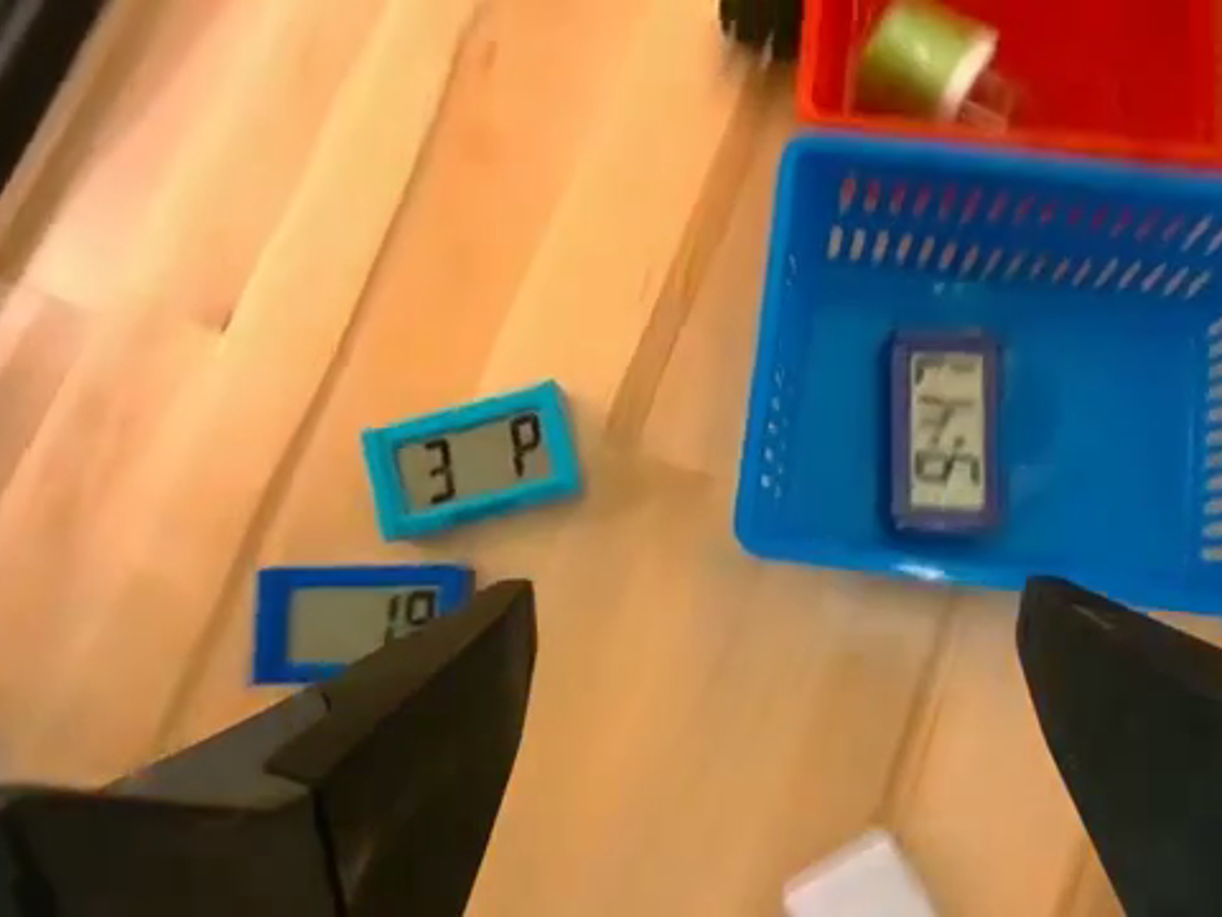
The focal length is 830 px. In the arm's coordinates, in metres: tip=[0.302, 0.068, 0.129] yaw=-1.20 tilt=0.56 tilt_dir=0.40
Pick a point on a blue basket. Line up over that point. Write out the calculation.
Blue basket: at (1162, 289)
Spot straight below the gripper: (751, 629)
Error right in the picture ≈ 0.130 m
Error up in the picture ≈ 0.104 m
Picture right, in the arm's axes = (cos(yaw), sin(yaw)) = (cos(-1.20), sin(-1.20)) = (0.362, -0.932)
Picture up, in the arm's axes = (-sin(yaw), cos(yaw)) = (0.932, 0.362)
Move = error right × picture right + error up × picture up = 0.130 × (0.362, -0.932) + 0.104 × (0.932, 0.362) = (0.144, -0.084) m
Goal = tip + move = (0.302, 0.068) + (0.144, -0.084) = (0.446, -0.016) m
Distance to move = √(0.144² + (-0.084)²) = 0.167 m
Lined up before moving (within 0.02 m)? 0.167 ≥ 0.02, so no
